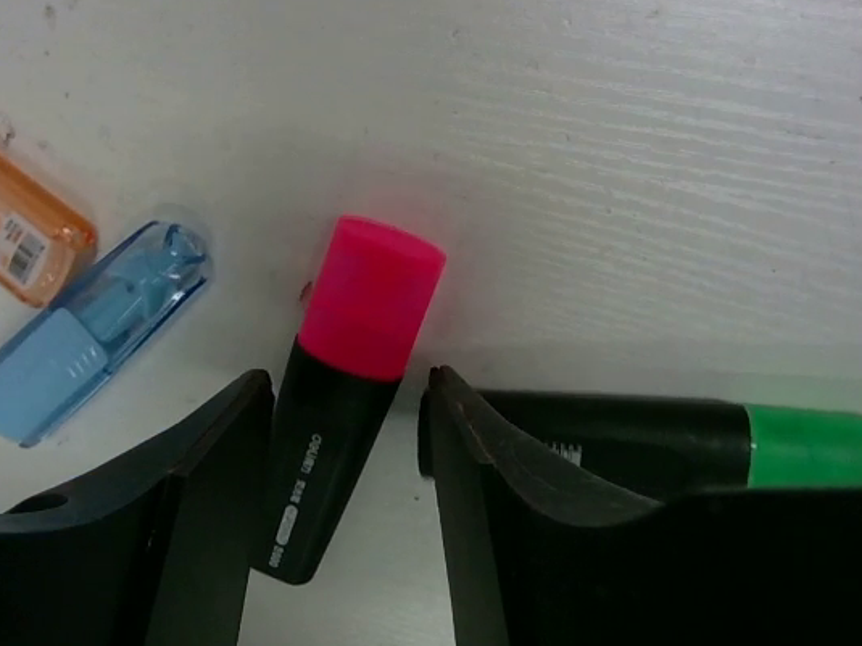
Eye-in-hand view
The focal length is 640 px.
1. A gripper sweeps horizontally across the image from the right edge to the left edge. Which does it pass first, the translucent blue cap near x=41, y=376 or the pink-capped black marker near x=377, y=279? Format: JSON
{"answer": "the pink-capped black marker"}
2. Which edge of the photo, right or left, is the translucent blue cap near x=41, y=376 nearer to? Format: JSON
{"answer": "left"}
